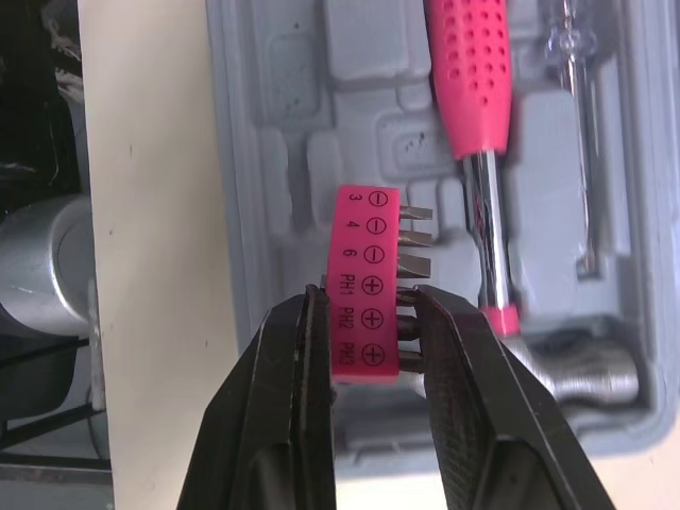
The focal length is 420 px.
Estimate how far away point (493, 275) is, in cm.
11.7
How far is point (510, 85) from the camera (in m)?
0.114
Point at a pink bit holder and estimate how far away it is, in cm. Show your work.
Location: (366, 282)
Endpoints: (361, 382), (363, 186)
Size in pixels = sqrt((363 - 361)^2 + (382 - 186)^2) = 196 px
Actual size ≈ 4.8 cm
Depth = focal length * actual size / size in pixels = 420 * 4.8 / 196 = 10.3 cm
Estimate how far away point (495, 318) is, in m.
0.117
